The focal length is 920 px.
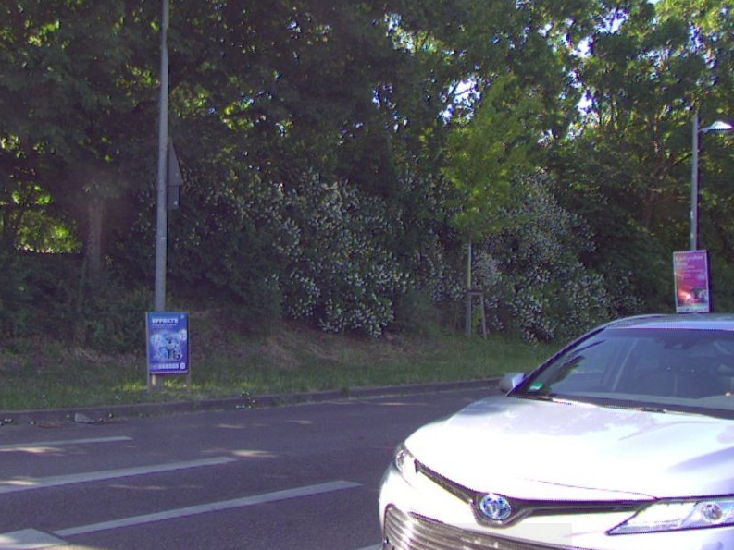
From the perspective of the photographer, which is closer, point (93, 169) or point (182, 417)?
point (182, 417)

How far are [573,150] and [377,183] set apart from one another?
9.26 metres

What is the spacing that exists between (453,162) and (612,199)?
298 inches

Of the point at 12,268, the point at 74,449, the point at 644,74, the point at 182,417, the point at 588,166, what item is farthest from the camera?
the point at 644,74

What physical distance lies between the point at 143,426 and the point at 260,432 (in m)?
1.41

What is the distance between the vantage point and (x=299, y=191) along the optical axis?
77.0 ft

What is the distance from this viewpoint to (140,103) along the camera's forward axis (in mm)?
16478

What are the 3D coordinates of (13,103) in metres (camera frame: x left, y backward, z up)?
(5.38, -13.41, 2.54)

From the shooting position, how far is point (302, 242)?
2135cm

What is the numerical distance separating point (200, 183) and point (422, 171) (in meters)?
9.97

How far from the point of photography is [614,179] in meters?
31.1

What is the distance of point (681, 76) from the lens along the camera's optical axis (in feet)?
96.2

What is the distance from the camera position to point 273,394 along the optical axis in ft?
45.0

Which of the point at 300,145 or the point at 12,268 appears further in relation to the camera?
the point at 300,145

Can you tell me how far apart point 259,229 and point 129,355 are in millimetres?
5546

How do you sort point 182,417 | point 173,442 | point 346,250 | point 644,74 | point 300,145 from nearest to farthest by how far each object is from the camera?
1. point 173,442
2. point 182,417
3. point 346,250
4. point 300,145
5. point 644,74

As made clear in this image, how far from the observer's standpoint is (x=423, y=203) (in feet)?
85.8

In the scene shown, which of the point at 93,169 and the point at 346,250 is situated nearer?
the point at 93,169

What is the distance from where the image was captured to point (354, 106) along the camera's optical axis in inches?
620

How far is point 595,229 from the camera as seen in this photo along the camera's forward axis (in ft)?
104

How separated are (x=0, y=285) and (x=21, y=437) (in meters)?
5.84

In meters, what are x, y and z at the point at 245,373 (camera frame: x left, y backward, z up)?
(2.04, -15.39, -1.60)

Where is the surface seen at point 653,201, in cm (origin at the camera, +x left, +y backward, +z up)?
(-905, -3250, 230)
